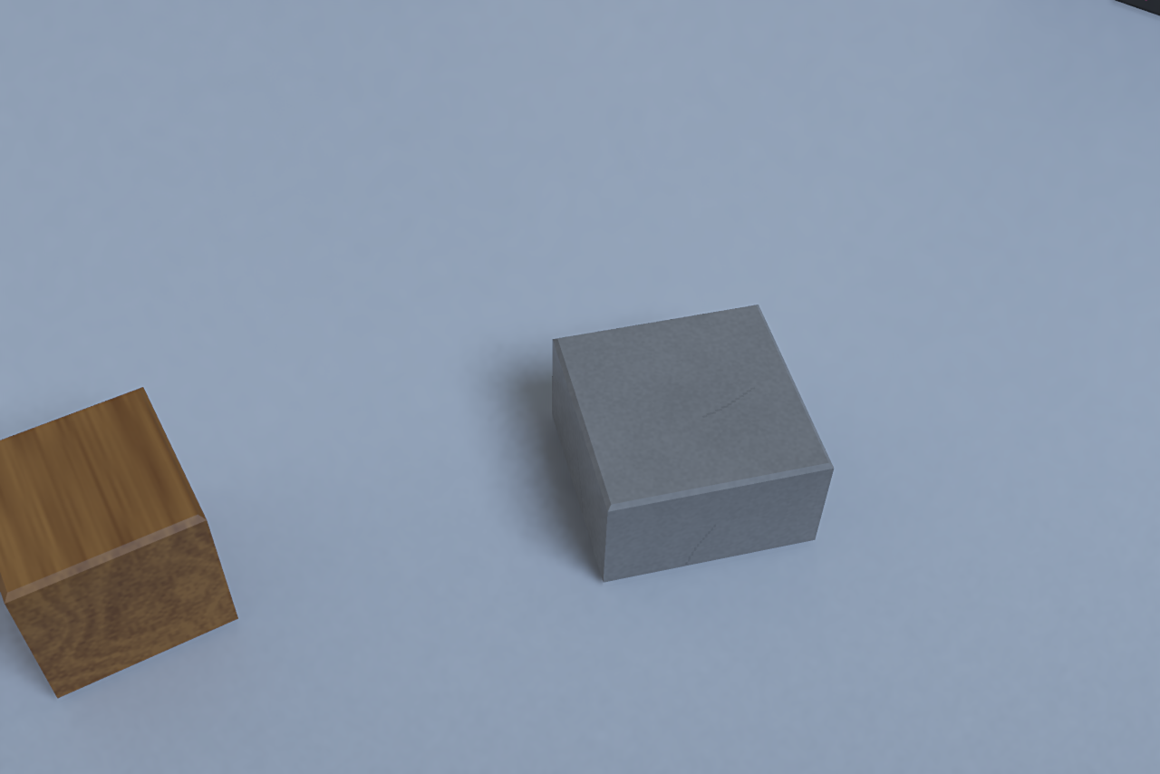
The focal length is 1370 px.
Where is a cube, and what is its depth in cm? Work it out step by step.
Location: (104, 544)
Edges: (44, 423), (148, 658)
Apparent span = √((148 - 44)² + (658 - 423)²) = 257 px
Physical span ≈ 3.6 cm
Distance = focal length · physical span / apparent span = 1370 · 3.6 / 257 = 19.2 cm
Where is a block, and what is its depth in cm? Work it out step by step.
Location: (687, 441)
Edges: (567, 462), (808, 414)
Apparent span = √((808 - 567)² + (462 - 414)²) = 246 px
Physical span ≈ 3.7 cm
Distance = focal length · physical span / apparent span = 1370 · 3.7 / 246 = 20.6 cm
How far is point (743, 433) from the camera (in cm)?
19.9
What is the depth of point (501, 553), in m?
0.208
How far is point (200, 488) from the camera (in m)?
0.214
